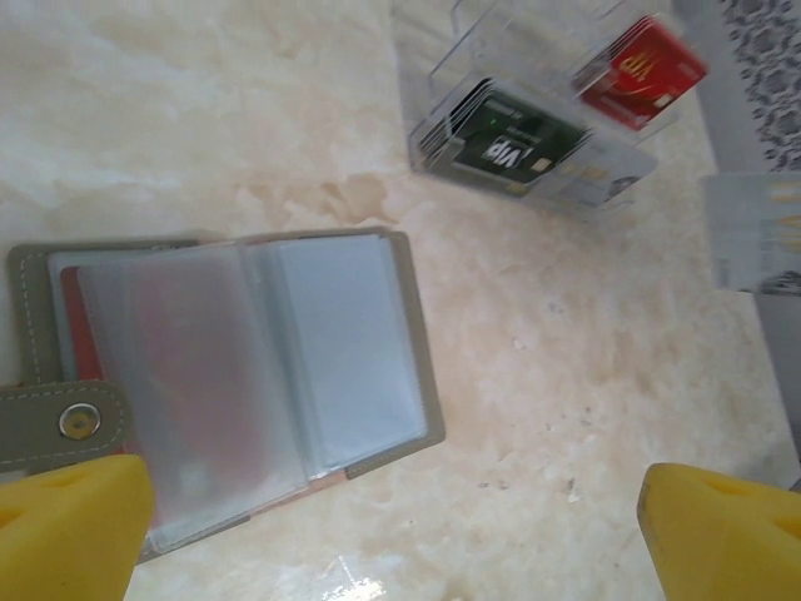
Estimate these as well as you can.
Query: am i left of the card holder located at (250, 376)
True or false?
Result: False
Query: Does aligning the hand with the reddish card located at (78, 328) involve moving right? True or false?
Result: False
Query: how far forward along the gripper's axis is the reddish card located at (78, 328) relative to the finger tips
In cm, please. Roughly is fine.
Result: 6 cm
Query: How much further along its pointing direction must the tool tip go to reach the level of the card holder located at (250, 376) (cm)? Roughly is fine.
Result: 8 cm
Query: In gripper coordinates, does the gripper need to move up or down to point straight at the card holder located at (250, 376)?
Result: Down
